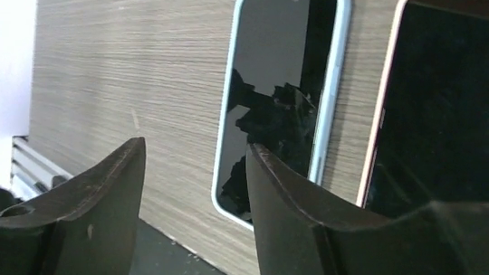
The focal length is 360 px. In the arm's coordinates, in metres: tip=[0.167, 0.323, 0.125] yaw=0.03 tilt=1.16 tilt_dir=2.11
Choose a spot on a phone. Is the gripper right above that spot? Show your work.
Phone: at (291, 25)
Going straight down, the gripper lands at: (311, 147)
Error right in the picture: about -0.013 m
Error up in the picture: about 0.076 m
Picture right, in the arm's axes = (cos(yaw), sin(yaw)) = (cos(0.03), sin(0.03)) = (1.000, 0.030)
Picture up, in the arm's axes = (-sin(yaw), cos(yaw)) = (-0.030, 1.000)
Move = error right * picture right + error up * picture up = -0.013 * (1.000, 0.030) + 0.076 * (-0.030, 1.000) = (-0.015, 0.076) m
New position = tip + move = (0.167, 0.323) + (-0.015, 0.076) = (0.152, 0.399) m
Length of the move = sqrt((-0.015)^2 + 0.076^2) = 0.077 m
Lined up (within 0.02 m)? 0.077 >= 0.02, so no
